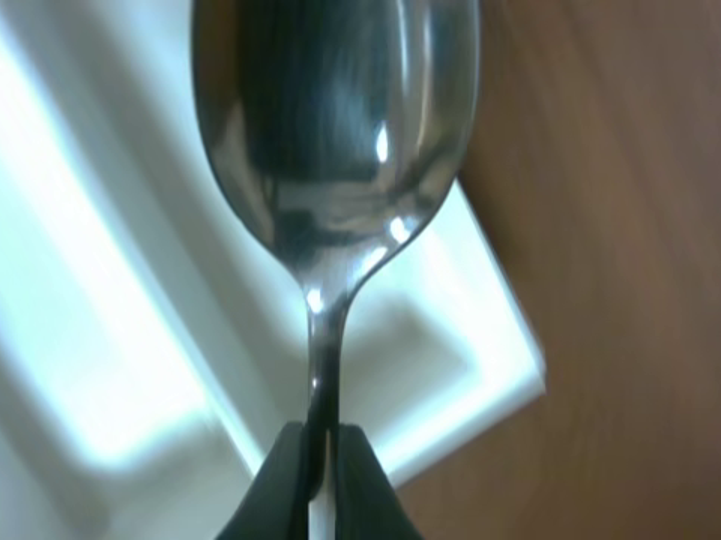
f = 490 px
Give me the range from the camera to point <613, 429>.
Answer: Estimated at 11.2 in.
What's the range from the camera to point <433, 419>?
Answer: It's roughly 7.7 in from the lens.
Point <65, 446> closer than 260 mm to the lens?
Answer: Yes.
